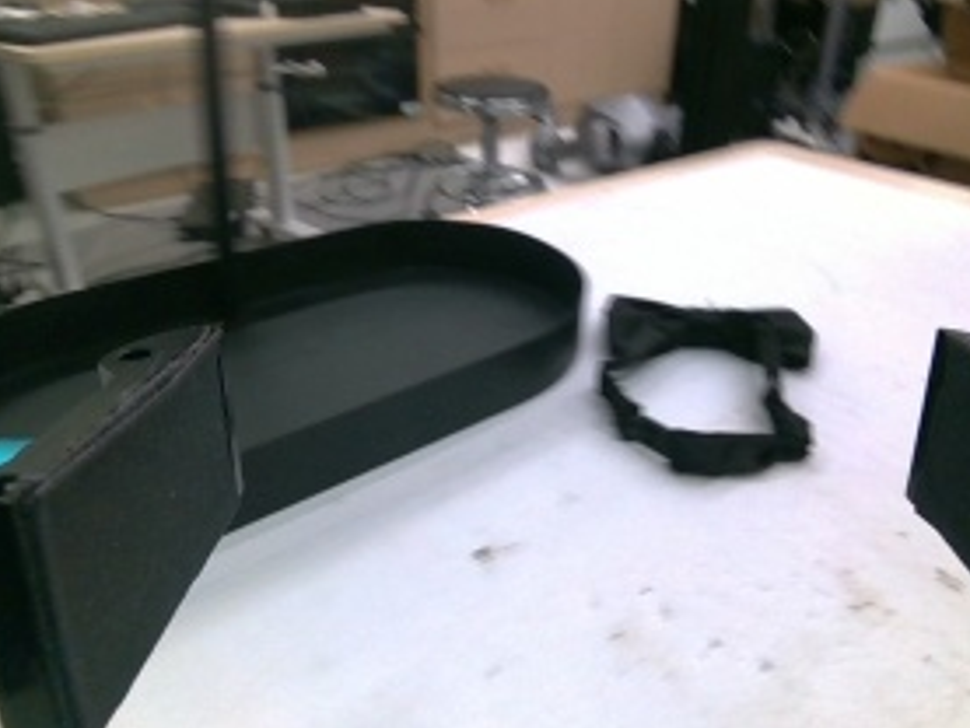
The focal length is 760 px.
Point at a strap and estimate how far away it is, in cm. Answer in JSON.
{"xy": [653, 330], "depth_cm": 35.1}
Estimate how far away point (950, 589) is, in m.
0.231
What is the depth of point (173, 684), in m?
0.200
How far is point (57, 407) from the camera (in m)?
0.313
